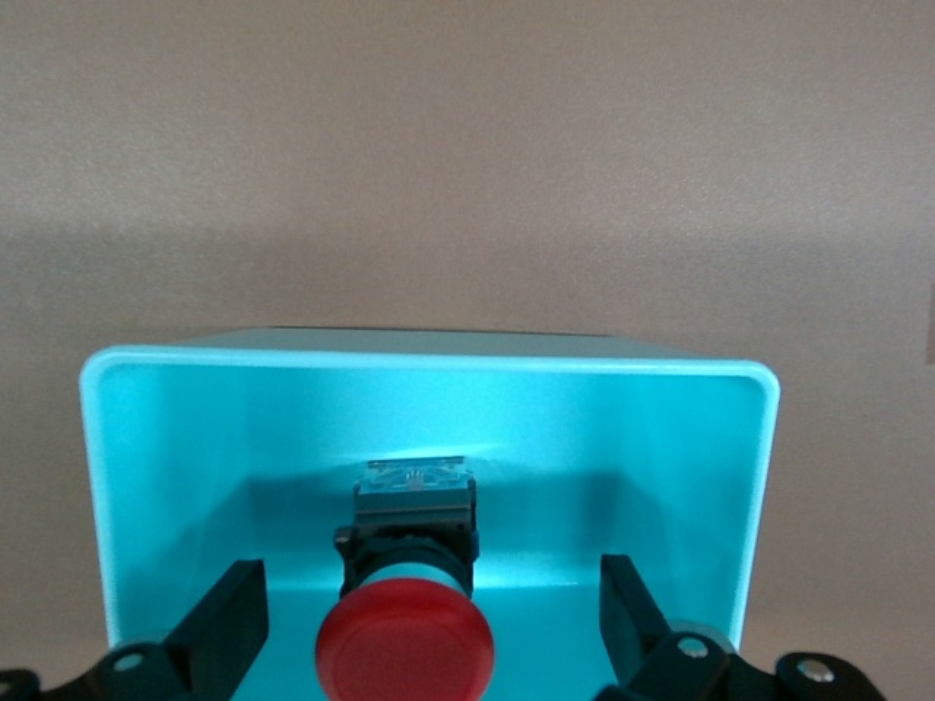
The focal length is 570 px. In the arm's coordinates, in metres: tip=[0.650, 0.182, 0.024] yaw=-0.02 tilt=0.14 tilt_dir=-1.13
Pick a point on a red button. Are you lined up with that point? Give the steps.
Red button: pixel (406, 638)
Going straight down, the gripper lands at: (436, 570)
Offset right in the picture: about -0.006 m
Offset up in the picture: about 0.013 m, after correcting for the viewing angle (in raw pixels, the point is below the landing spot)
Picture right, in the arm's axes = (cos(yaw), sin(yaw)) = (cos(-0.02), sin(-0.02)) = (1.000, -0.020)
Picture up, in the arm's axes = (-sin(yaw), cos(yaw)) = (0.020, 1.000)
Move = offset right * picture right + offset up * picture up = -0.006 * (1.000, -0.020) + 0.013 * (0.020, 1.000) = (-0.006, 0.013) m
New position = tip + move = (0.650, 0.182) + (-0.006, 0.013) = (0.644, 0.195) m
Distance to move = sqrt((-0.006)^2 + 0.013^2) = 0.014 m
Lined up (within 0.02 m)? 0.014 < 0.02, so yes
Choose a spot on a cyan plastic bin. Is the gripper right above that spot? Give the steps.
Cyan plastic bin: pixel (231, 441)
Going straight down, the gripper lands at: (436, 570)
Offset right in the picture: about -0.066 m
Offset up in the picture: about 0.032 m
Picture right, in the arm's axes = (cos(yaw), sin(yaw)) = (cos(-0.02), sin(-0.02)) = (1.000, -0.020)
Picture up, in the arm's axes = (-sin(yaw), cos(yaw)) = (0.020, 1.000)
Move = offset right * picture right + offset up * picture up = -0.066 * (1.000, -0.020) + 0.032 * (0.020, 1.000) = (-0.065, 0.033) m
New position = tip + move = (0.650, 0.182) + (-0.065, 0.033) = (0.585, 0.215) m
Distance to move = sqrt((-0.065)^2 + 0.033^2) = 0.073 m
Lined up (within 0.02 m)? 0.073 >= 0.02, so no
